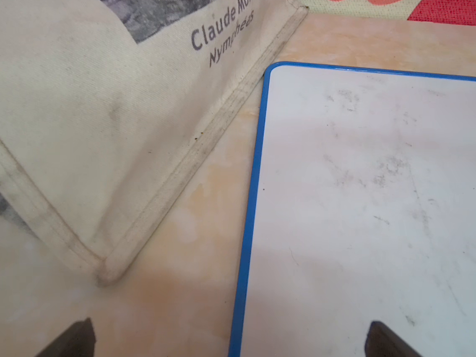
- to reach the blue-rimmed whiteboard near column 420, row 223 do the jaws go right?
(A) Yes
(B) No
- (A) Yes
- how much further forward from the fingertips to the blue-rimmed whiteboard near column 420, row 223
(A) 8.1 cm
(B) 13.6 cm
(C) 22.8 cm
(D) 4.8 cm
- (A) 8.1 cm
